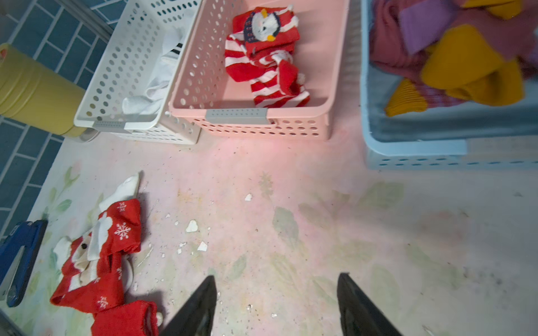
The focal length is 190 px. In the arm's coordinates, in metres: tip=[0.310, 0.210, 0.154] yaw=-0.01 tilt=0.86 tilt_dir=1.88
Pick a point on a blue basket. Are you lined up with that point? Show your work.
Blue basket: at (490, 141)
Going straight down, the gripper lands at: (313, 260)
Gap right in the image ≈ 0.138 m
Gap up in the image ≈ 0.080 m
Image right, in the arm's axes = (cos(yaw), sin(yaw)) = (cos(-0.01), sin(-0.01)) = (1.000, -0.010)
Image up, in the arm's axes = (-sin(yaw), cos(yaw)) = (0.010, 1.000)
Move = gap right × image right + gap up × image up = 0.138 × (1.000, -0.010) + 0.080 × (0.010, 1.000) = (0.139, 0.079) m
Target = tip + move = (0.310, 0.210) + (0.139, 0.079) = (0.449, 0.289) m
Length of the move = √(0.139² + 0.079²) = 0.160 m
Lined up (within 0.02 m)? 0.160 ≥ 0.02, so no
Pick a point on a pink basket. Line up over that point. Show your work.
Pink basket: at (206, 90)
Going straight down, the gripper lands at: (313, 260)
Gap right in the image ≈ -0.147 m
Gap up in the image ≈ 0.235 m
Image right, in the arm's axes = (cos(yaw), sin(yaw)) = (cos(-0.01), sin(-0.01)) = (1.000, -0.010)
Image up, in the arm's axes = (-sin(yaw), cos(yaw)) = (0.010, 1.000)
Move = gap right × image right + gap up × image up = -0.147 × (1.000, -0.010) + 0.235 × (0.010, 1.000) = (-0.145, 0.236) m
Target = tip + move = (0.310, 0.210) + (-0.145, 0.236) = (0.165, 0.446) m
Length of the move = √((-0.145)² + 0.236²) = 0.277 m
Lined up before moving (within 0.02 m)? 0.277 ≥ 0.02, so no
